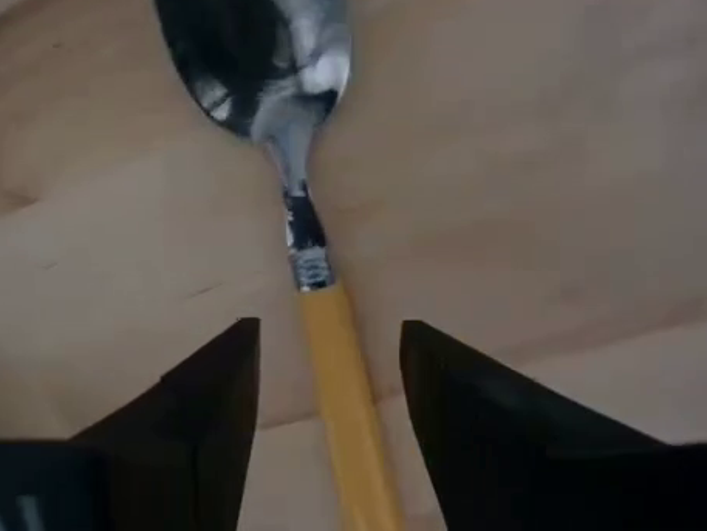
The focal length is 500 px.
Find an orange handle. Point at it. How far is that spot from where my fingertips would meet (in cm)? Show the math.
Where the fingertips would meet: pixel (337, 344), depth: about 11.0 cm
Orange handle: pixel (365, 482), depth: about 15.3 cm
Ahead = object depth - fingertip depth = 15.3 - 11.0 = 4.3 cm
Right of the fingertips: about 1.3 cm
Down from the fingertips: about 5.0 cm
Straight-line distance = sqrt(ahead^2 + right^2 + down^2) = sqrt(4.3^2 + 1.3^2 + 5.0^2) = 6.7 cm
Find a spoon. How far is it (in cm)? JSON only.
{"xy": [254, 27], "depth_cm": 11.4}
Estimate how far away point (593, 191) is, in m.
0.121
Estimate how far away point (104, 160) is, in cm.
13.5
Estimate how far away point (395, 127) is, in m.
0.122
